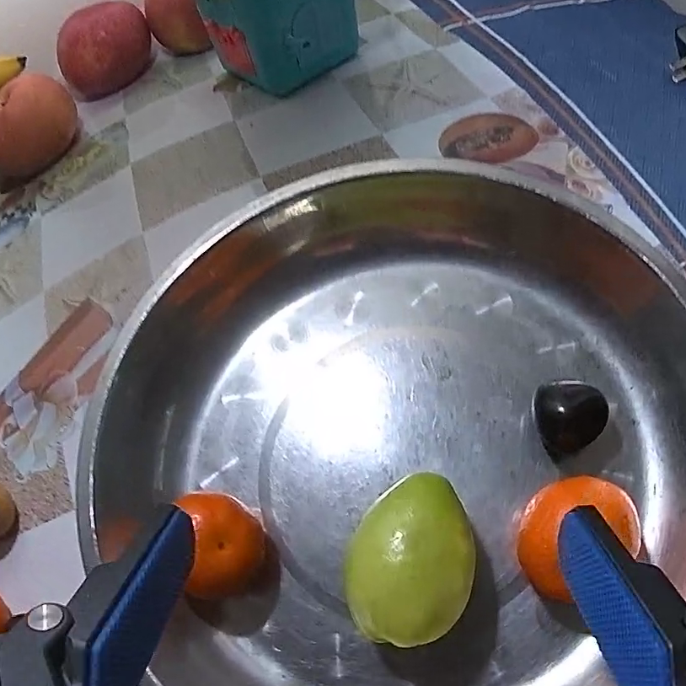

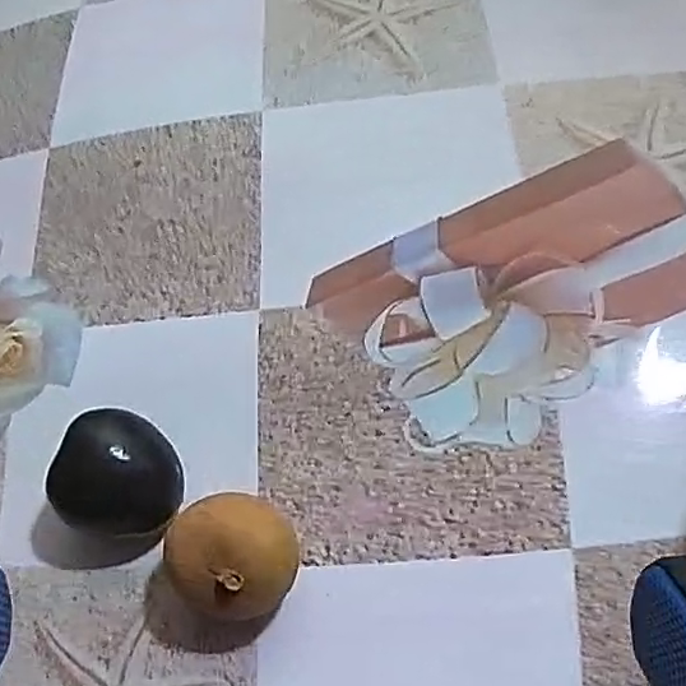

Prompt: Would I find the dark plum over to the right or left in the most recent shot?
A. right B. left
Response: B

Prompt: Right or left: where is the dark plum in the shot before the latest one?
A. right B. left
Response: A

